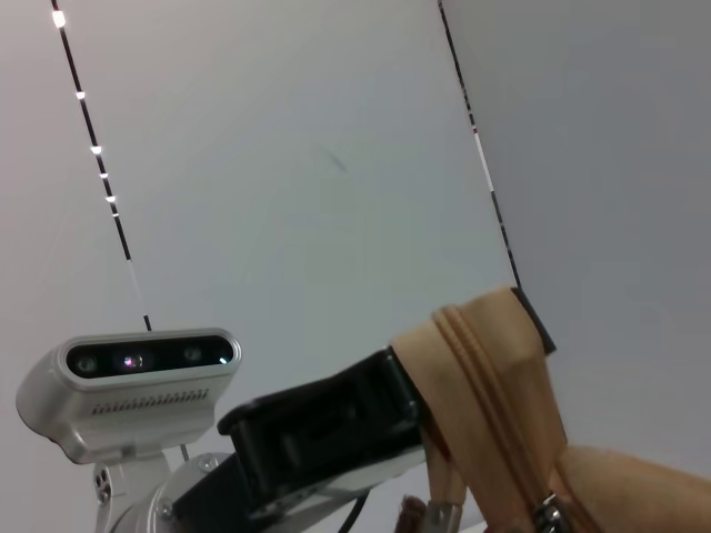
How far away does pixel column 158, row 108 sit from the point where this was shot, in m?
0.734 meters.
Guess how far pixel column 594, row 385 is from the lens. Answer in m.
0.777 meters.
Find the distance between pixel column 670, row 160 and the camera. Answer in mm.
606 millimeters.
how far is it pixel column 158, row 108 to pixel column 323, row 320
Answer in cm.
29.4 centimeters.
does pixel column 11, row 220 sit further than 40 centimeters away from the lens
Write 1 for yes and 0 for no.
1
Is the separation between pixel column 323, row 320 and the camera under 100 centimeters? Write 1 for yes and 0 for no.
1
